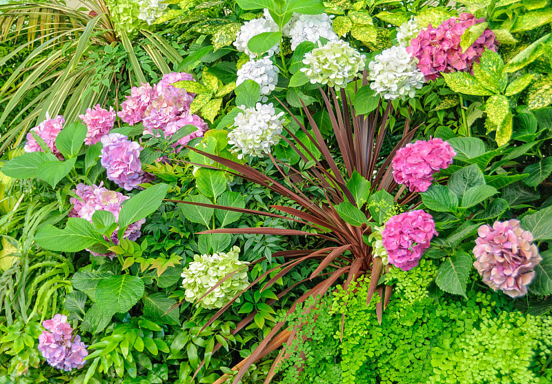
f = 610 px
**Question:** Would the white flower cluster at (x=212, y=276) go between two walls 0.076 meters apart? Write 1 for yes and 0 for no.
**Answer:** 0

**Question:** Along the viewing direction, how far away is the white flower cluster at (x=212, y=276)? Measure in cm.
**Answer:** 126.9 centimeters

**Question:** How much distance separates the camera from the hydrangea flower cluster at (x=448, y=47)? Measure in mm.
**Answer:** 1303 millimeters

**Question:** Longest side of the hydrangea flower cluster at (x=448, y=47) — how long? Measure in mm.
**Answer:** 180 millimeters

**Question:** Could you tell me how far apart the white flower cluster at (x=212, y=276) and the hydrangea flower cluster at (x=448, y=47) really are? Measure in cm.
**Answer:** 70.1 centimeters

